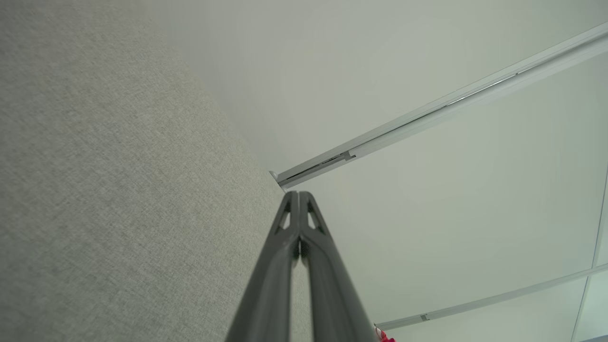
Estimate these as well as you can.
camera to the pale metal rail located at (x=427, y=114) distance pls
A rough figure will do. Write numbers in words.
sixty-eight centimetres
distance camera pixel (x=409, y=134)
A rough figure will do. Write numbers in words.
seventy-one centimetres
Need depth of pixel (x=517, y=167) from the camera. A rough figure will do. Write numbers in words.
seventy-five centimetres
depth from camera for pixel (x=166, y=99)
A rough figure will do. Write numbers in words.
twenty-five centimetres
